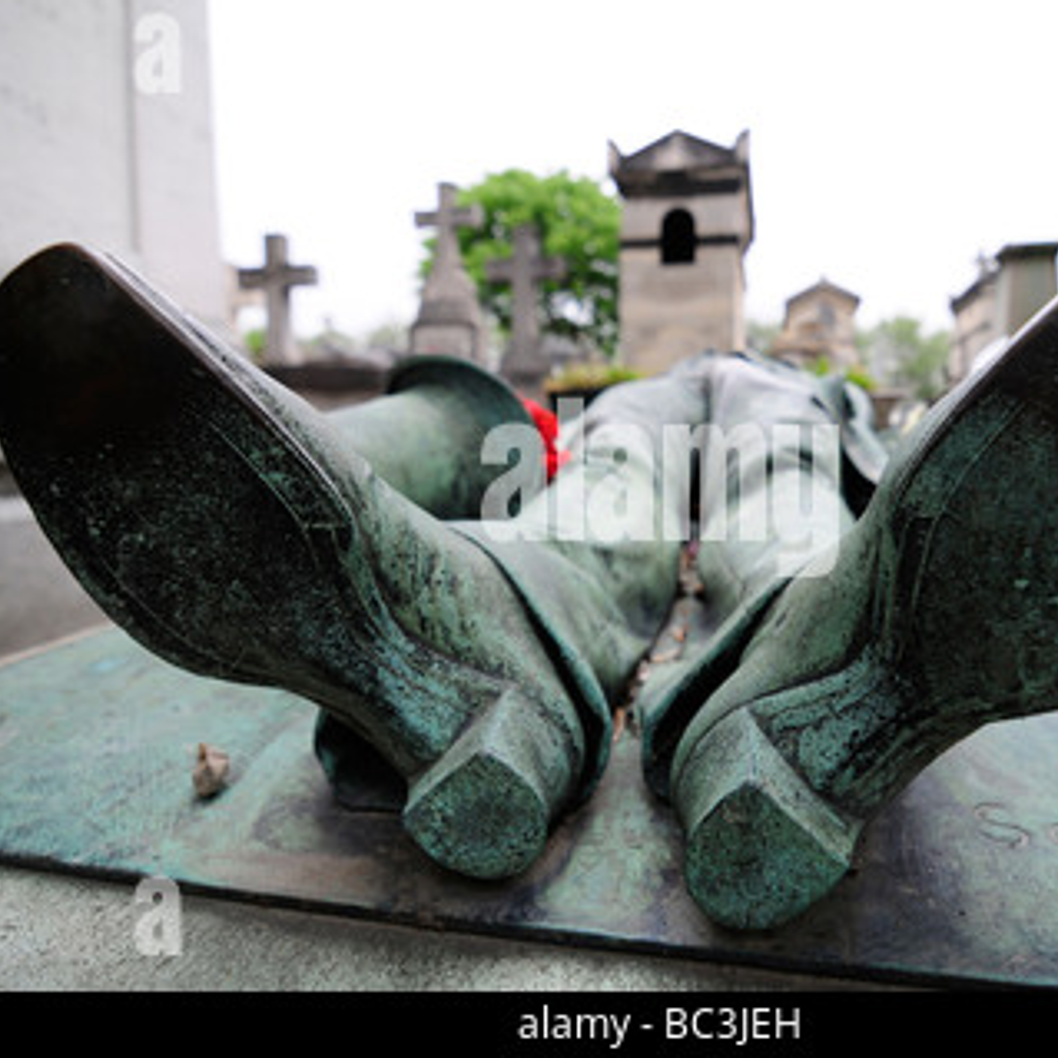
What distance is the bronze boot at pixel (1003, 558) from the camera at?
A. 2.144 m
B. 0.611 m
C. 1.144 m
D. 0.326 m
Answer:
D
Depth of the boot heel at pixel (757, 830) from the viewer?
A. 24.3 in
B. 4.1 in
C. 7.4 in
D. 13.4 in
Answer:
D
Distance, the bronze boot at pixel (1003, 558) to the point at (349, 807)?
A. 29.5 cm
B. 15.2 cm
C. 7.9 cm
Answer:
A
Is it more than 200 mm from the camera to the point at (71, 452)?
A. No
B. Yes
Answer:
B
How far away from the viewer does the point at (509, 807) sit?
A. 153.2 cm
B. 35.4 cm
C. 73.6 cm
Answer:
B
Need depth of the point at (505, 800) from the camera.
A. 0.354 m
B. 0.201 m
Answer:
A
